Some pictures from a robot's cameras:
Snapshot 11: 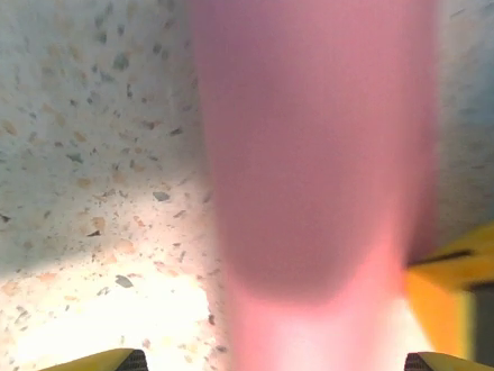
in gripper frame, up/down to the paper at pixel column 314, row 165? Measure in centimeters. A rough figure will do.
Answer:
up: 3
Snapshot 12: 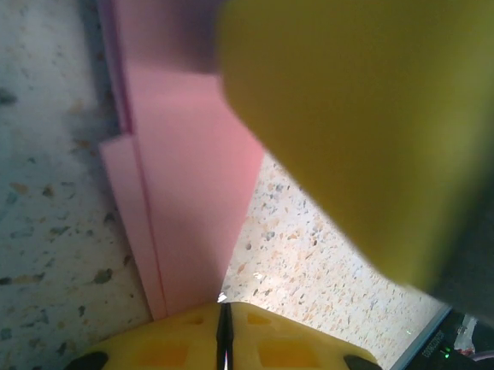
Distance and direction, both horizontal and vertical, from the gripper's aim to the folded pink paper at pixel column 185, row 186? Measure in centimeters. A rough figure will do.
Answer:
left: 1 / up: 4
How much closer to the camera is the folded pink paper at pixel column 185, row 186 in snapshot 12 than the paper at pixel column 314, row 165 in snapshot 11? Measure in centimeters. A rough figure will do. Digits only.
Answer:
6
